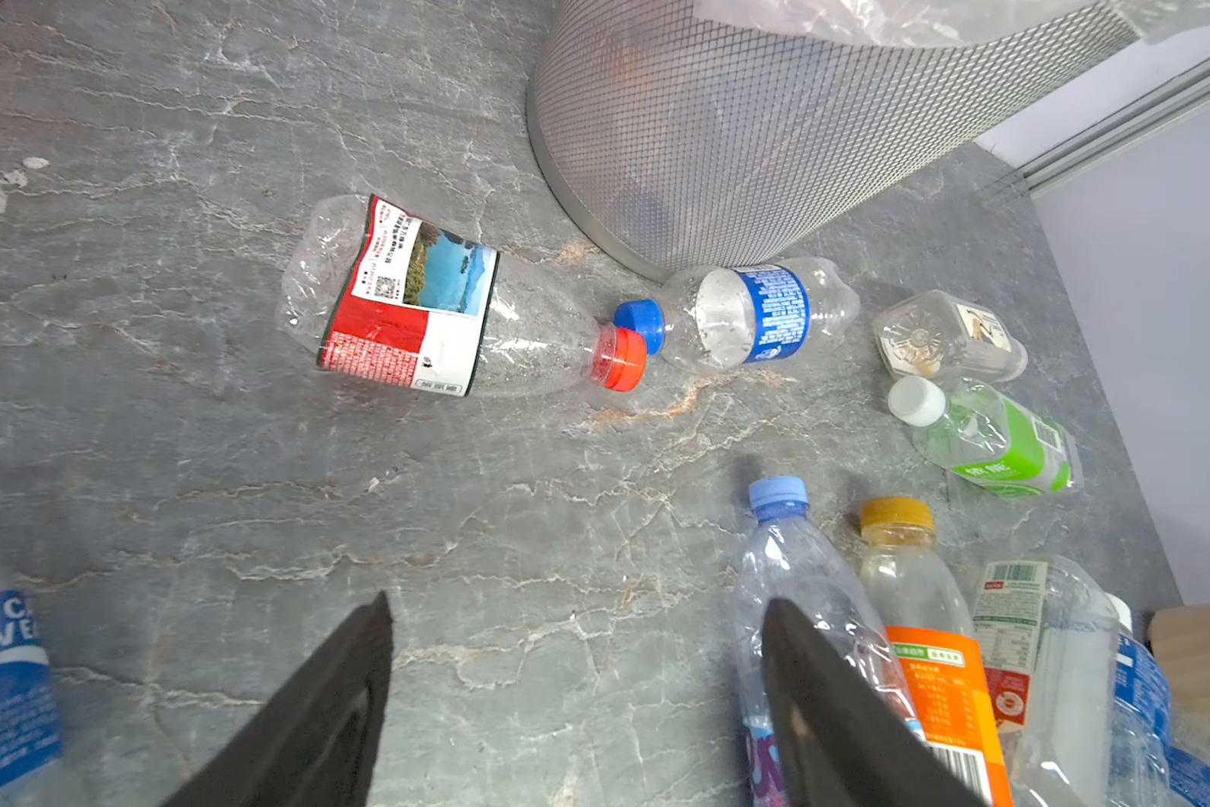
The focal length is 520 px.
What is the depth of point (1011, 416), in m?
0.374
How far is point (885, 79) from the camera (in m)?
0.196
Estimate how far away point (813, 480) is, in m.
0.350
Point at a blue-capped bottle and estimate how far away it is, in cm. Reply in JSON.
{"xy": [725, 318], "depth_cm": 30.0}
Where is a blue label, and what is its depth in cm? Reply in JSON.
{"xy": [776, 289], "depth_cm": 31.1}
